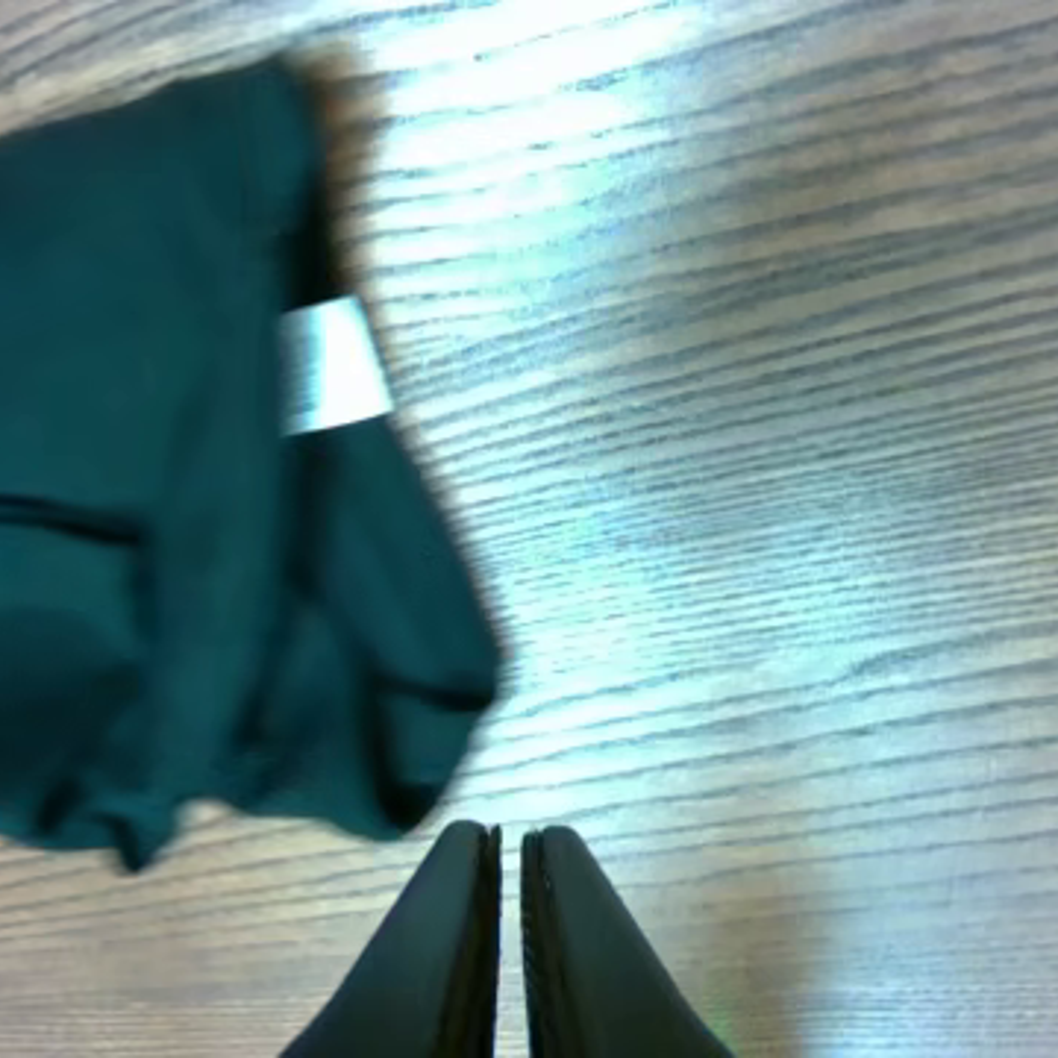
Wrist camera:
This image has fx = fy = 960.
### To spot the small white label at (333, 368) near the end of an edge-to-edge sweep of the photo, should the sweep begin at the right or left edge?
right

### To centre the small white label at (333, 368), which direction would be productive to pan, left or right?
left

